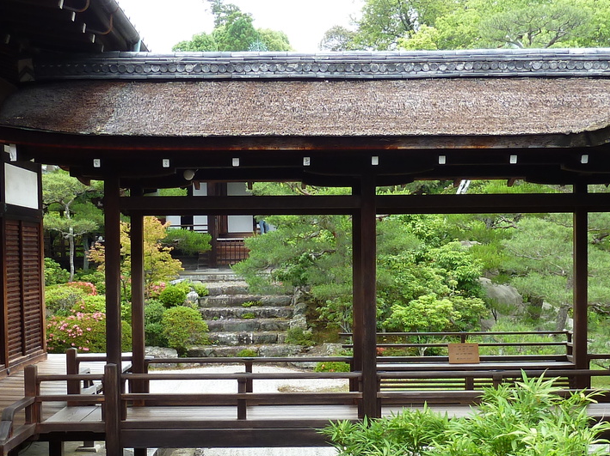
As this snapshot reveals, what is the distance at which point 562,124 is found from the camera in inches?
298

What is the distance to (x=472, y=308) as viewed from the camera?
54.1 ft

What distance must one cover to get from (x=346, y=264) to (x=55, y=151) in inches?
393

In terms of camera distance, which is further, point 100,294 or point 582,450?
point 100,294

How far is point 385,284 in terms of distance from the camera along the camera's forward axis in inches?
655

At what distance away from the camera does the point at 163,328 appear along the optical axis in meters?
17.8

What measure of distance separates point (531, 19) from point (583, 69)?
1485cm

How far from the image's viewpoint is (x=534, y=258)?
1398 cm

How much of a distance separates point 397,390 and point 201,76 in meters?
4.25

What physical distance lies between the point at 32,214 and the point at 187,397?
5.67 metres

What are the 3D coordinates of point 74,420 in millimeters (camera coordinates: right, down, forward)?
(-2296, 1916, 7595)

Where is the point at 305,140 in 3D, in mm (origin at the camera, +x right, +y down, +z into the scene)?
(-7, -750, 7024)

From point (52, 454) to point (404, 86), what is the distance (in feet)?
19.1

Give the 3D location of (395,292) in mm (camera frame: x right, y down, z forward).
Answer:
(1914, 1400, 16837)

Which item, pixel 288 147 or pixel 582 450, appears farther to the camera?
pixel 288 147

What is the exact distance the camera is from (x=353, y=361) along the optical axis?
8.97 metres

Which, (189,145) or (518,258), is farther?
(518,258)

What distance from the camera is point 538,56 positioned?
916cm

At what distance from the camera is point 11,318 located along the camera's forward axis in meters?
10.7

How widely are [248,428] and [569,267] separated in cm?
852

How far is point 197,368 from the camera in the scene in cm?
1552

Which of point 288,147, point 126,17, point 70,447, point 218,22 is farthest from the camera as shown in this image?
point 218,22

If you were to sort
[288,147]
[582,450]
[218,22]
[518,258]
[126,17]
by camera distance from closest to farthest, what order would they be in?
[582,450] < [288,147] < [126,17] < [518,258] < [218,22]
